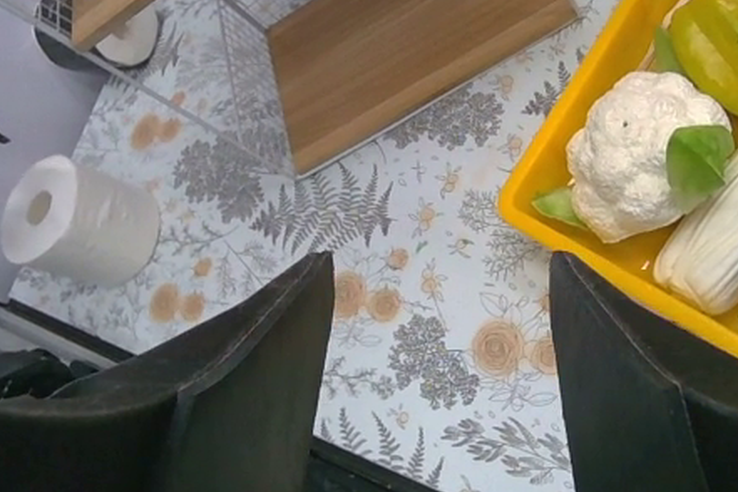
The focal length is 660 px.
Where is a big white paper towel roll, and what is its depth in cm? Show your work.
Pixel: (79, 225)
Endpoints: (67, 276), (95, 171)
Apparent span = √((95 - 67)² + (276 - 171)²) = 109 px
Actual span ≈ 10.7 cm
Depth = focal length × actual span / apparent span = 660 × 10.7 / 109 = 64.8 cm
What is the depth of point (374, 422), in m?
0.508
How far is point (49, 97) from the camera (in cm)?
80.8
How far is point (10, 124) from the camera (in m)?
0.773
